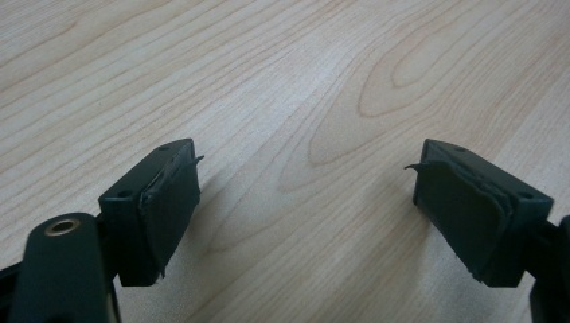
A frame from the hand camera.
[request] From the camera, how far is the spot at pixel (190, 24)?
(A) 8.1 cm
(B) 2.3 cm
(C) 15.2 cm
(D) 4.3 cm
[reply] C
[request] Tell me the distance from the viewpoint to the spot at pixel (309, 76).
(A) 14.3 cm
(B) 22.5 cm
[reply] A
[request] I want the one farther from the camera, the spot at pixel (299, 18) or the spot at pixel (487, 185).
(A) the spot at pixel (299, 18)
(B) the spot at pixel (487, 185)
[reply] A
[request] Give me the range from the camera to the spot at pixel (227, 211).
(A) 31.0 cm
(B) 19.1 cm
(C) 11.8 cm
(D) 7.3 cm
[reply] C
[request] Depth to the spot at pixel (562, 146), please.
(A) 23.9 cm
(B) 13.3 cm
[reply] B
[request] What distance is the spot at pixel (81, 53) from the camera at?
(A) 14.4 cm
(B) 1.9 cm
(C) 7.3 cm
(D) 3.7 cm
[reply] A
